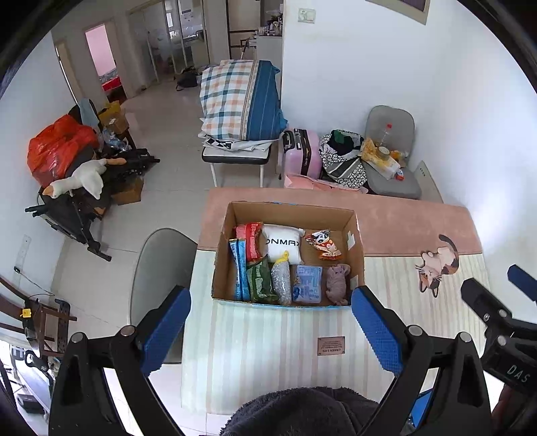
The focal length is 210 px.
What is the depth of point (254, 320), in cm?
48.3
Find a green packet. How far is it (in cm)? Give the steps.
Location: (258, 273)
Edges: (249, 285), (271, 279)
Size in pixels = sqrt((271 - 249)^2 + (285 - 279)^2) = 23 px
Physical size ≈ 5.4 cm
Depth = focal length * physical size / size in pixels = 210 * 5.4 / 23 = 49.3 cm
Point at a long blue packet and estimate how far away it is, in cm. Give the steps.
Location: (237, 246)
Edges: (237, 239), (242, 301)
Size in pixels = sqrt((242 - 237)^2 + (301 - 239)^2) = 62 px
Physical size ≈ 15.8 cm
Depth = focal length * physical size / size in pixels = 210 * 15.8 / 62 = 53.5 cm
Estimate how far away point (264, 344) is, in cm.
45.2
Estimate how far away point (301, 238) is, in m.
0.588
